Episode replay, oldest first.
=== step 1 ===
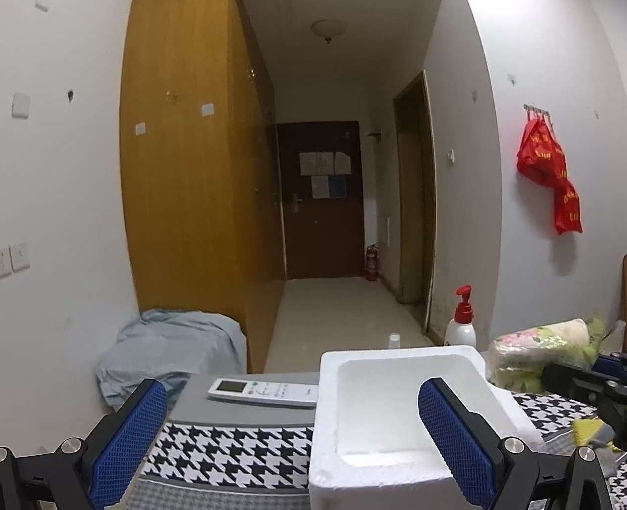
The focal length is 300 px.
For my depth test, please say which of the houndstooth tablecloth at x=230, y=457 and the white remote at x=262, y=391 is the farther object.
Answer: the white remote
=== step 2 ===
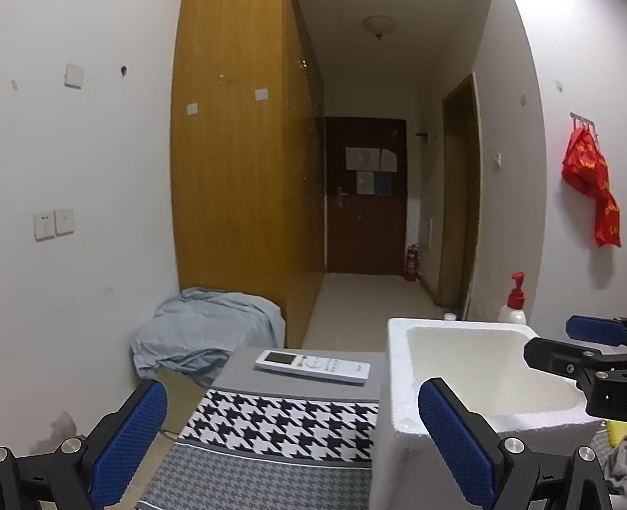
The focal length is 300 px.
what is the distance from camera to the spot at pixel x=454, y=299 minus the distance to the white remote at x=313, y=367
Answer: 231.3 centimetres
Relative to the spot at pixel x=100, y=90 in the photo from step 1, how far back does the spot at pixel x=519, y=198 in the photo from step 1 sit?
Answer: 22.2 centimetres
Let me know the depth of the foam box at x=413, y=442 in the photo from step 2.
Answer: 14.6 centimetres
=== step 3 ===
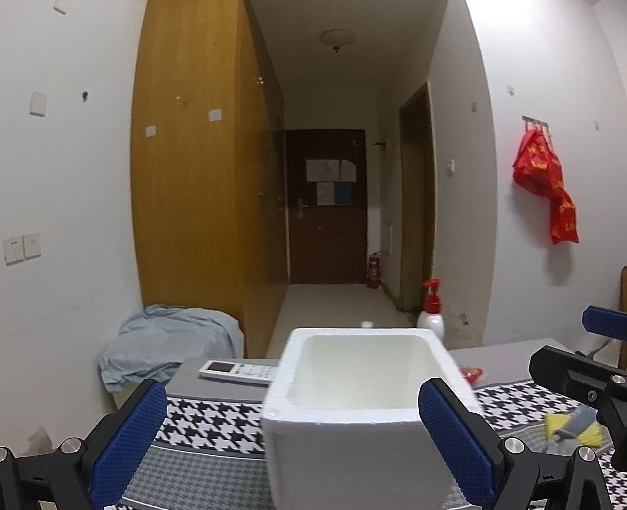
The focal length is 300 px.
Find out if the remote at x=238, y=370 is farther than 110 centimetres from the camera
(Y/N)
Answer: N
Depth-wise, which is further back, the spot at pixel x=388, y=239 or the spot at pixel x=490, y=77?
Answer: the spot at pixel x=388, y=239
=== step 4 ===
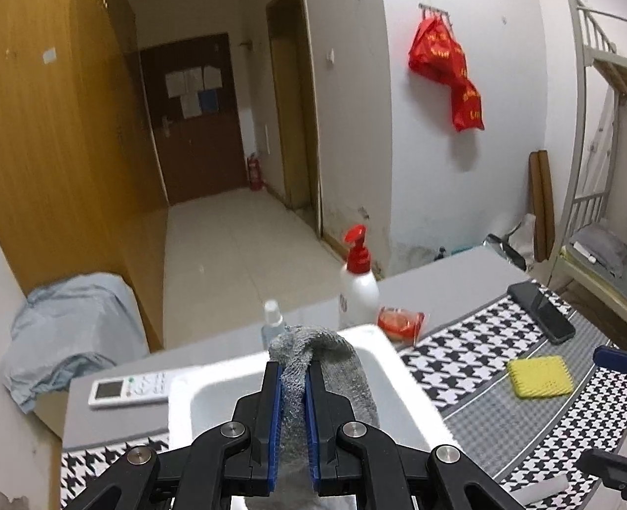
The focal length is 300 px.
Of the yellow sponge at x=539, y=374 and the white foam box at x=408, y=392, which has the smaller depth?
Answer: the white foam box
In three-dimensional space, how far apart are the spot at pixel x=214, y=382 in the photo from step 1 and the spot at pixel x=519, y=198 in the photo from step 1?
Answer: 152.4 centimetres
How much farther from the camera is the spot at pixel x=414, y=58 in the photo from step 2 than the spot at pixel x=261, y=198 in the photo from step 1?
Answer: 37.8 centimetres
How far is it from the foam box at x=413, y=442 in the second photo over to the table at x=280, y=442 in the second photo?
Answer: 23.9 centimetres
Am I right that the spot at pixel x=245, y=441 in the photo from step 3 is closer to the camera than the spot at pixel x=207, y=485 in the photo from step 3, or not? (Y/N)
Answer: N
